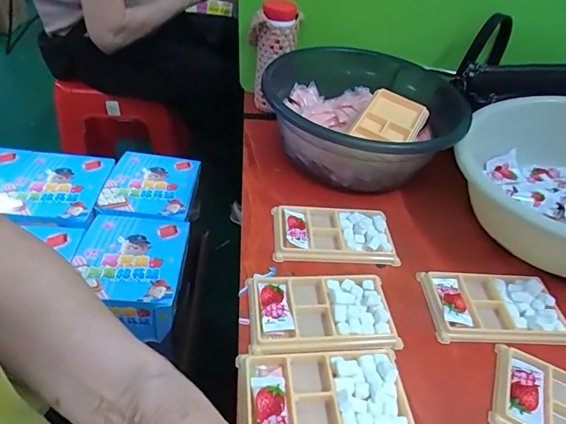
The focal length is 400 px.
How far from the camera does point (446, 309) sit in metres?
0.381

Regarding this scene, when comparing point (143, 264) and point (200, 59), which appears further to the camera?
point (200, 59)

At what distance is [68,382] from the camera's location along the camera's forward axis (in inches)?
9.61

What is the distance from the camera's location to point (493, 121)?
54.2 cm

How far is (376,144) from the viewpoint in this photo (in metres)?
0.414

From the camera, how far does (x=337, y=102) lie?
1.983 feet

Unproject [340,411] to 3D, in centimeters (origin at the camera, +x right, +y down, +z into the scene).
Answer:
(4.4, 15.4, 30.6)

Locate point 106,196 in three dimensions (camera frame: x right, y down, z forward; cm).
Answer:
(-29.1, -2.6, 65.3)

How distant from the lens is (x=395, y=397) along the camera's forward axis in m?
0.318

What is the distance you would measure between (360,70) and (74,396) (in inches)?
20.79

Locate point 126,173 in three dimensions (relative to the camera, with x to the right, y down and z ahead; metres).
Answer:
(-0.271, -0.066, 0.688)

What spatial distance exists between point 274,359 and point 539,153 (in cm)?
47.5

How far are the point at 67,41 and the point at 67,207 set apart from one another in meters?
0.667

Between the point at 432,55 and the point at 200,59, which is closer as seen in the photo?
the point at 432,55

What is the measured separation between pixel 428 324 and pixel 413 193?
0.592ft

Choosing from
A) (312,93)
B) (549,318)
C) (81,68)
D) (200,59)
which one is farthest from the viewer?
(81,68)

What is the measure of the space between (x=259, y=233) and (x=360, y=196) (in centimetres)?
14.7

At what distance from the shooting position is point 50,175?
66.8cm

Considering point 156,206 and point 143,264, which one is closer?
point 143,264

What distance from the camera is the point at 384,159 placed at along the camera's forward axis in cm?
45.5

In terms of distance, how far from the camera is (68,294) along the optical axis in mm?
275

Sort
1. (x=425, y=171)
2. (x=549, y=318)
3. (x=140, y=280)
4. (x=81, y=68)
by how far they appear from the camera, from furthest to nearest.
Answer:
1. (x=81, y=68)
2. (x=140, y=280)
3. (x=425, y=171)
4. (x=549, y=318)

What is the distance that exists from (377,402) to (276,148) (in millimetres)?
350
